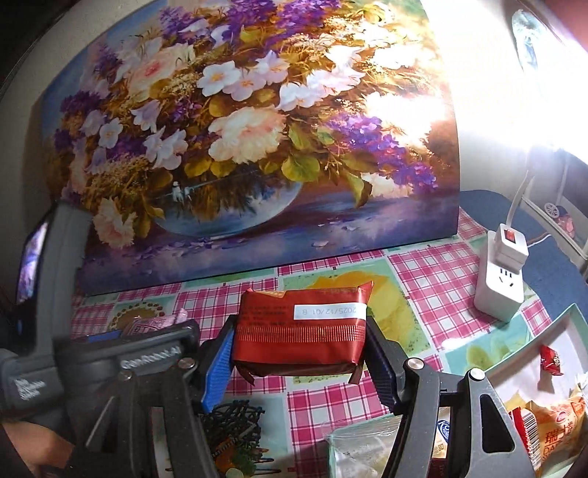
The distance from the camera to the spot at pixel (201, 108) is 17.3 centimeters.
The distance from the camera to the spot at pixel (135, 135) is 17.5 centimeters.
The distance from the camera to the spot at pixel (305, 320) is 9.7 centimeters.
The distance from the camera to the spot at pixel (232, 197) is 21.7 centimeters.
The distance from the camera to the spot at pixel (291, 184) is 21.5 centimeters.
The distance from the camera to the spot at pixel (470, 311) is 16.6 centimeters.
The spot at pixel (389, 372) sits 7.0 centimeters from the camera.
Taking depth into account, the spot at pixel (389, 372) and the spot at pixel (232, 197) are 20.6 centimeters apart.
